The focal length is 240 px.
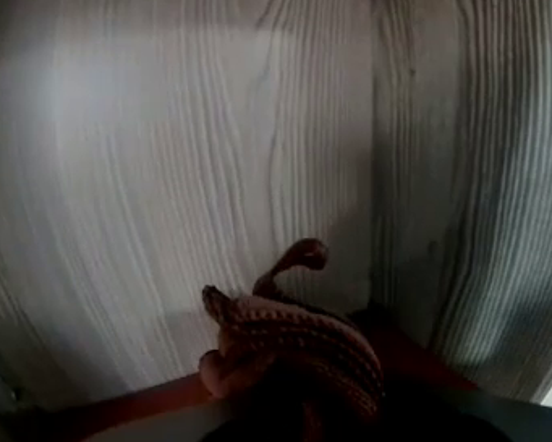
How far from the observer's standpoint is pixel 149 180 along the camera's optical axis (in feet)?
0.392

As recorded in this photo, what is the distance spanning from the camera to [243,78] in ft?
0.398

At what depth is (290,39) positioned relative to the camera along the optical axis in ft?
0.402

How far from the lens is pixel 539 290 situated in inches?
2.24

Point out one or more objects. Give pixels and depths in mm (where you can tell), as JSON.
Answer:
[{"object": "grey wood walls", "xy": [138, 144], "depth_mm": 114}, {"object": "bunched reddish-brown knitted cloth", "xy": [290, 339]}]

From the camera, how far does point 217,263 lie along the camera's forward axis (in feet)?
0.458

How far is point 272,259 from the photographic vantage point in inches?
5.92

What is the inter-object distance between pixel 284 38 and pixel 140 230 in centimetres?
12.3

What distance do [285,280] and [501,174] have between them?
0.437 feet

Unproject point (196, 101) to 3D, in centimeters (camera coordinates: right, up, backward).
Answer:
(-4.0, 5.8, -11.8)

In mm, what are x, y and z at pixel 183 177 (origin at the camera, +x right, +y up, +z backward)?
(-46, 22, -124)

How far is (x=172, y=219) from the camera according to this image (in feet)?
0.416

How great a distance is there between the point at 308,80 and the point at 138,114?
88 mm

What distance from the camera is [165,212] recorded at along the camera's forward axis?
0.125 metres

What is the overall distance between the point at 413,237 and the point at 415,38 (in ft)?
0.360

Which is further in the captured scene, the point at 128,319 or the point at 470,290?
the point at 128,319

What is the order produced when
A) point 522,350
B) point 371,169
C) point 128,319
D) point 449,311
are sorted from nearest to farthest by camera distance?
1. point 522,350
2. point 449,311
3. point 128,319
4. point 371,169

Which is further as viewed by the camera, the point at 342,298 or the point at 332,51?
the point at 342,298
